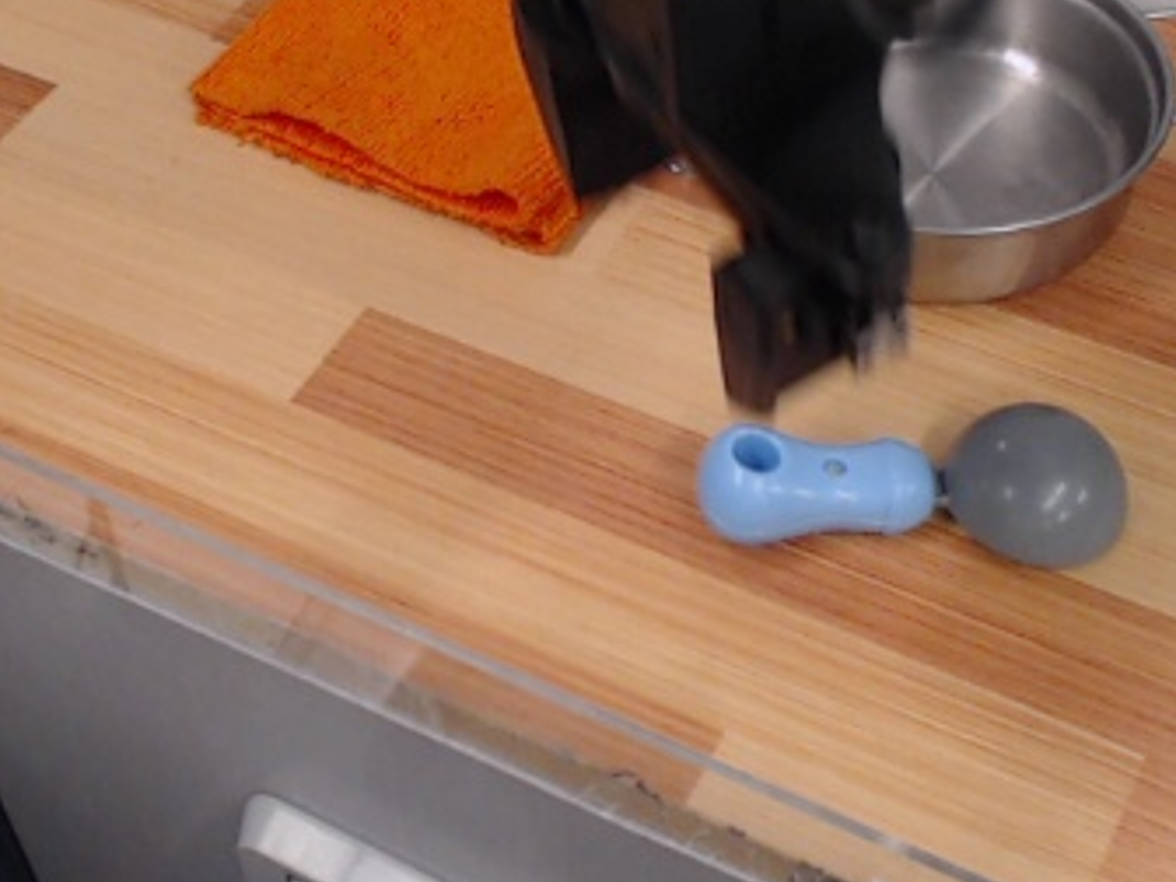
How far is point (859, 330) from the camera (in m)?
0.319
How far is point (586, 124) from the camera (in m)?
0.375
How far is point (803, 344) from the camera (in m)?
0.332
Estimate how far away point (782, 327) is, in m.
0.324
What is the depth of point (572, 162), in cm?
38.6
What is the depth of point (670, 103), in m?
0.319
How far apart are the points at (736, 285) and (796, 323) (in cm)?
1.1
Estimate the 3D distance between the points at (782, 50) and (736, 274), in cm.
3.5
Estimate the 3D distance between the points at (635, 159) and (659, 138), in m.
0.006
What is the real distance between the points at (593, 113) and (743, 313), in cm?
6.2
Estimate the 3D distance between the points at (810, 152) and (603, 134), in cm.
7.2
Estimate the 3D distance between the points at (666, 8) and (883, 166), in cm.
4.2
